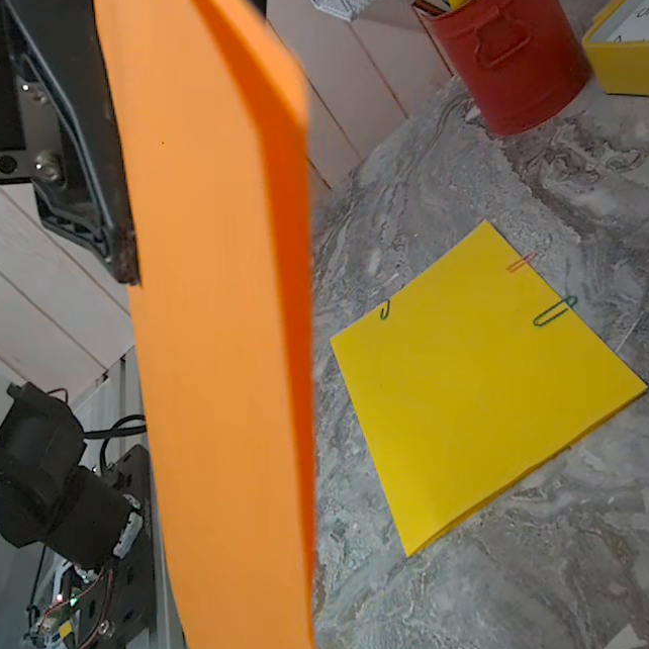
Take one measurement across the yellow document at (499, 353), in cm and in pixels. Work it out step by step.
Physical span ≈ 15.3 cm
Edge pixels: (369, 448), (571, 302)
Span in pixels = √((571 − 369)² + (448 − 302)²) = 249 px
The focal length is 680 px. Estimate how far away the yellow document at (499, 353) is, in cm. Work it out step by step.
Distance from the camera = focal length × physical span ÷ span in pixels = 680 × 15.3 ÷ 249 = 41.8 cm
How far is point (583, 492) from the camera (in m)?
0.330
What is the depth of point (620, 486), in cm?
32.0
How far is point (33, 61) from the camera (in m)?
0.161
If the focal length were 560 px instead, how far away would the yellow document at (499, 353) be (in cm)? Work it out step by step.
Distance from the camera = focal length × physical span ÷ span in pixels = 560 × 15.3 ÷ 249 = 34.4 cm
